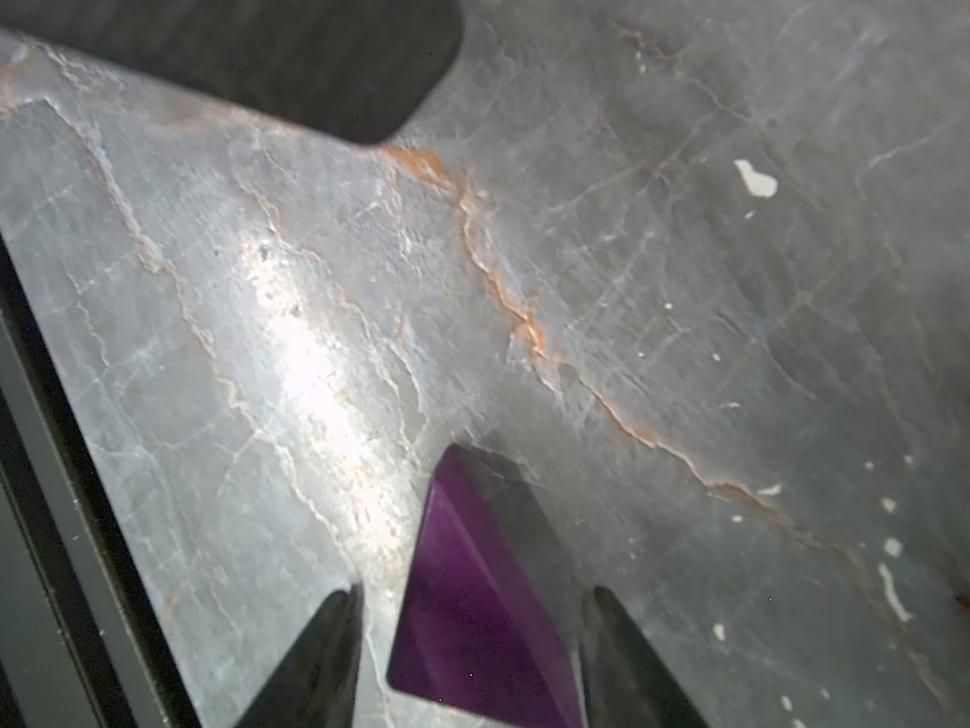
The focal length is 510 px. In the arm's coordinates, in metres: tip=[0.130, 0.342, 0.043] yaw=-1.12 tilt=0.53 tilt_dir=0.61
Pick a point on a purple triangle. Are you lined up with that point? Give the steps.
Purple triangle: at (477, 643)
Going straight down, the gripper lands at: (474, 600)
Error right in the image ~ 0.001 m
Error up in the image ~ -0.007 m
Image right, in the arm's axes = (cos(yaw), sin(yaw)) = (cos(-1.12), sin(-1.12)) = (0.436, -0.900)
Image up, in the arm's axes = (-sin(yaw), cos(yaw)) = (0.900, 0.436)
Move = error right * image right + error up * image up = 0.001 * (0.436, -0.900) + (-0.007) * (0.900, 0.436) = (-0.006, -0.004) m
Goal = tip + move = (0.130, 0.342) + (-0.006, -0.004) = (0.124, 0.338) m
Distance to move = sqrt((-0.006)**2 + (-0.004)**2) = 0.007 m
Lined up (within 0.02 m)? 0.007 < 0.02, so yes
